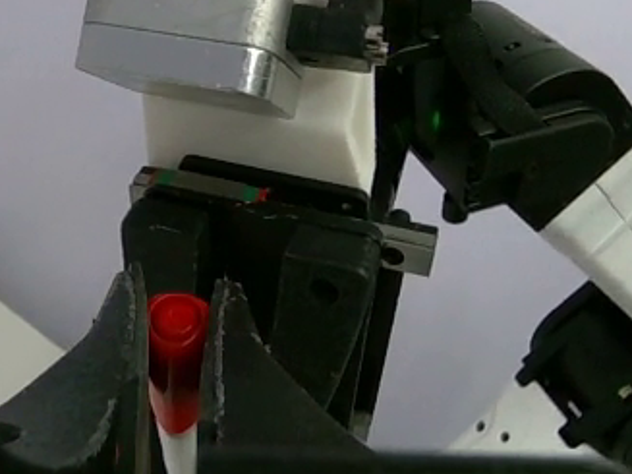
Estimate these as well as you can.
Q1. From this vantage point, how far off is the surface at x=468, y=186? I need it in cm.
A1. 27.5 centimetres

Q2. Is the red cap at pixel x=174, y=353 farther from the camera than the surface at x=609, y=211, or is it the other way around?
A2. the surface at x=609, y=211

Q3. What is the depth value of the surface at x=252, y=200? I need it in cm.
A3. 18.7 centimetres

Q4. distance camera the surface at x=55, y=246
I need it in cm.
A4. 77.7 centimetres

